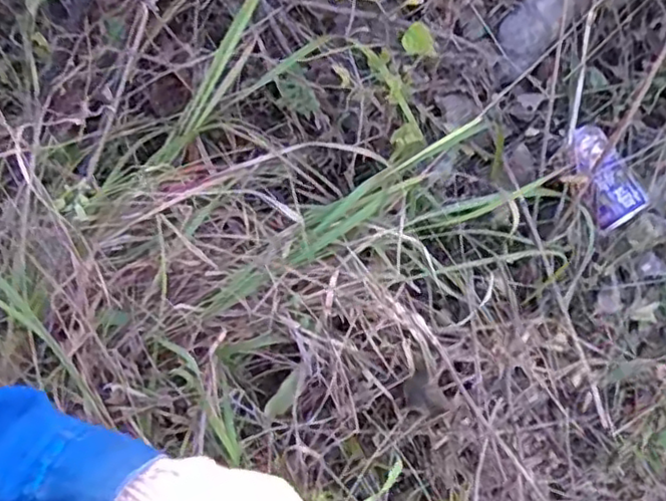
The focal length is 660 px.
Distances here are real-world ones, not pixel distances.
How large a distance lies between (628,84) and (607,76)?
1.21 inches

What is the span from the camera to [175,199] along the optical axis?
60.3 centimetres

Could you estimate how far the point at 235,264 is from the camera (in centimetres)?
64.0

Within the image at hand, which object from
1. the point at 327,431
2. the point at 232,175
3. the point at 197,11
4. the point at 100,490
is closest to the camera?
the point at 100,490

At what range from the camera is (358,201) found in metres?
0.631

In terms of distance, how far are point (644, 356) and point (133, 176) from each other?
2.017 ft

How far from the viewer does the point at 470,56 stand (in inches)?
30.75

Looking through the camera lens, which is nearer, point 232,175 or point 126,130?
point 232,175

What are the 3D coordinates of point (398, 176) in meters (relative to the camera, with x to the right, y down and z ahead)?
(0.064, -0.073, 0.648)

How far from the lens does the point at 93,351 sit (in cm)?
58.3

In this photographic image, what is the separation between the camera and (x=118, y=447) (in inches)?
13.76

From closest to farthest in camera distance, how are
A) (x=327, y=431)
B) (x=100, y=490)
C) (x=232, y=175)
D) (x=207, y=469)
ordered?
(x=100, y=490) < (x=207, y=469) < (x=232, y=175) < (x=327, y=431)

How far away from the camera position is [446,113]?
797 mm

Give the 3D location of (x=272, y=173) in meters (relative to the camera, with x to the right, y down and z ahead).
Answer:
(-0.058, -0.074, 0.633)

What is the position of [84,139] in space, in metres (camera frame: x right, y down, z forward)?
(-0.250, -0.112, 0.666)

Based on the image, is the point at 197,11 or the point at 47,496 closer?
the point at 47,496

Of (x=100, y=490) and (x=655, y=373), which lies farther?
(x=655, y=373)

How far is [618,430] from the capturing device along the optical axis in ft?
2.545

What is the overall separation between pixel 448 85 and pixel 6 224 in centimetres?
50.4

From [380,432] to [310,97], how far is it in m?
0.361

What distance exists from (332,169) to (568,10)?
0.348 m

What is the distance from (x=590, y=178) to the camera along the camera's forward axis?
2.425 ft

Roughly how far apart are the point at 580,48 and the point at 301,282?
446mm
